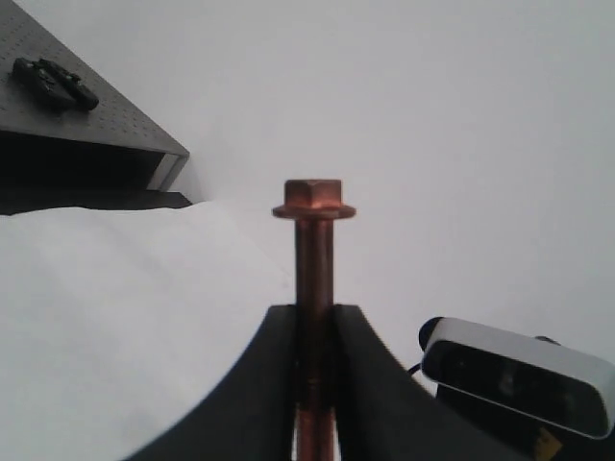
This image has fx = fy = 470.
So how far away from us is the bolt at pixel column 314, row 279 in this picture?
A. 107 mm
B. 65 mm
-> A. 107 mm
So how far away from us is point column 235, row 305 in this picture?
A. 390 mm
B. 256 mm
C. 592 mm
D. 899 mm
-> C. 592 mm
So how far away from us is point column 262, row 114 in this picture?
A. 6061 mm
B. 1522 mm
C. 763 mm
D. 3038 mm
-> C. 763 mm
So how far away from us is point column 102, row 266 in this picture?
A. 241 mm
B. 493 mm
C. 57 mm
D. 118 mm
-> B. 493 mm
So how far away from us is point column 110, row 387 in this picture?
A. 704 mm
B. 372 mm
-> B. 372 mm
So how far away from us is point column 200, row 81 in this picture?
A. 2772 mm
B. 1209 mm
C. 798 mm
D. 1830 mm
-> C. 798 mm
